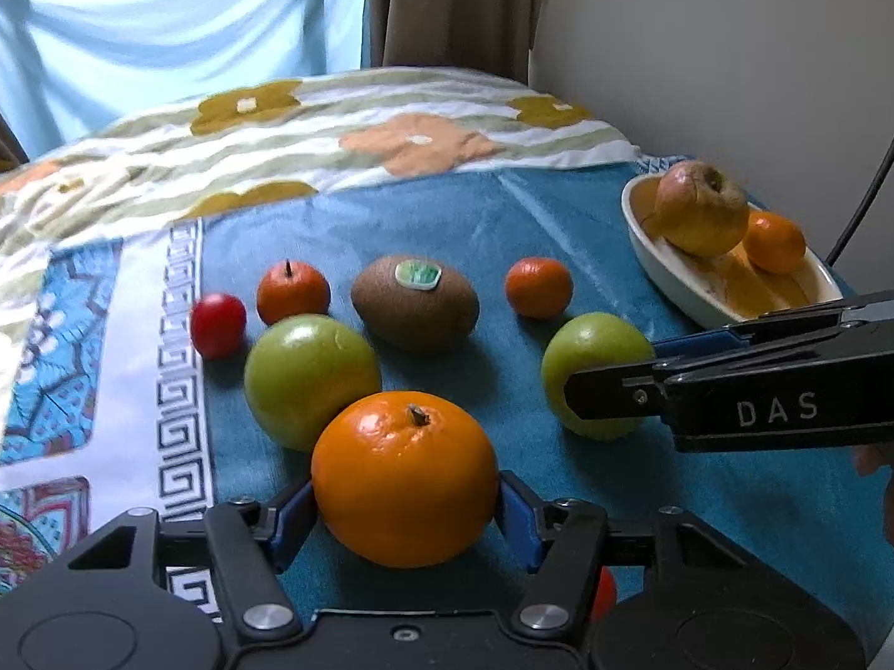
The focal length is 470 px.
If you cropped rows off the bottom of the photo one at a time, which of the orange near (402, 469) or the kiwi would disappear first? -> the orange
Would a gripper entering from the right border of the photo reach the green apple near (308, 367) sooner than one entering from the left border? -> no
Suppose the image were accidentally flipped top-to-bottom. On which side of centre would the blue cloth near (74, 44) then be, right or left? -> left
Cropping in from just one edge, from which edge, bottom or top, would the kiwi survive longer than the orange near (402, 469)? -> bottom
